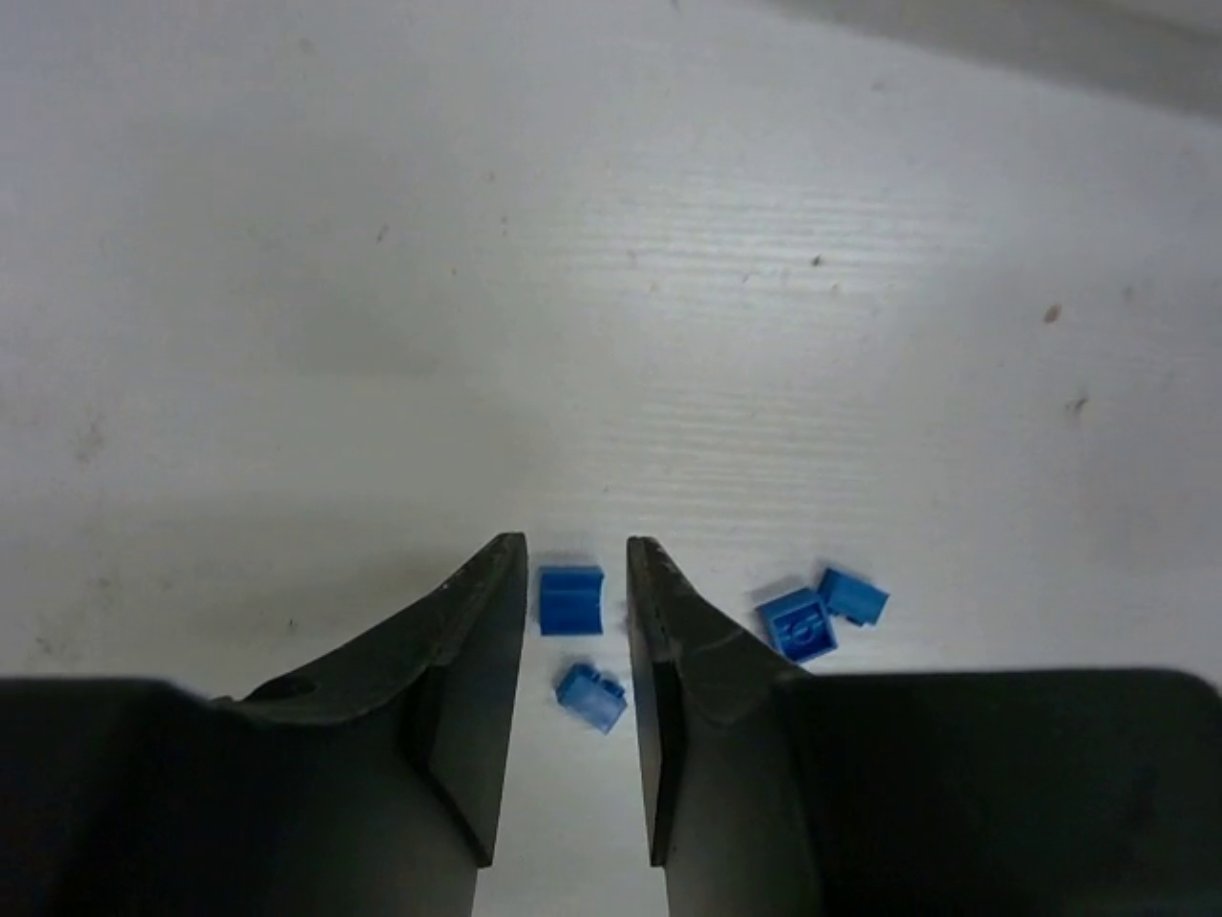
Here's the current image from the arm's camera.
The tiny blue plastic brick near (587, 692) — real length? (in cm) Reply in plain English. I'd put the tiny blue plastic brick near (587, 692) at 1.8 centimeters.
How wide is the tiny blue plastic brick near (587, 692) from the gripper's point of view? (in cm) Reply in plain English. Roughly 1.2 centimeters.
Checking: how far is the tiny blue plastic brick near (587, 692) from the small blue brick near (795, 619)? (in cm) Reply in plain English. Around 5.8 centimeters.
